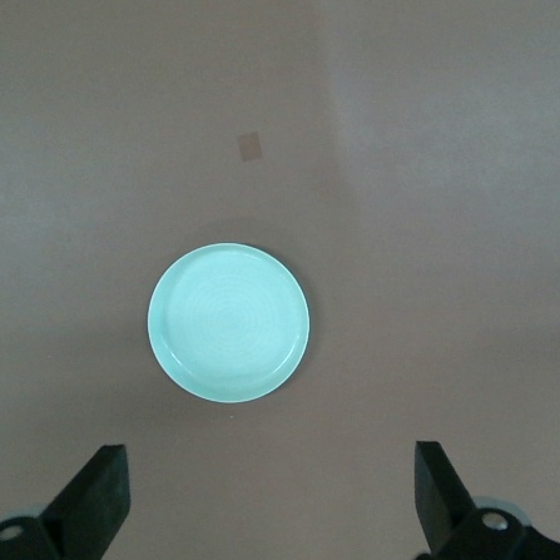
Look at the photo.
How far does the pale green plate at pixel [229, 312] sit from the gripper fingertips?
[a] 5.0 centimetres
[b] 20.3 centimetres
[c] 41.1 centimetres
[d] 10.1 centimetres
c
